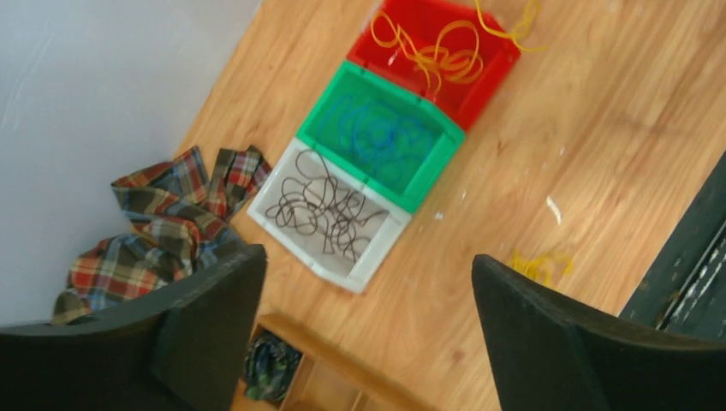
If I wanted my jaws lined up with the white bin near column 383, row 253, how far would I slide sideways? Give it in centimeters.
right 1.5

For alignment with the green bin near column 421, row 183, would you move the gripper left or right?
right

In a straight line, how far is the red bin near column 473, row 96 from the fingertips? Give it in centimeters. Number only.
35.8

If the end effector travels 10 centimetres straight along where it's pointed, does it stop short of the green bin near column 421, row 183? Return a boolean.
true

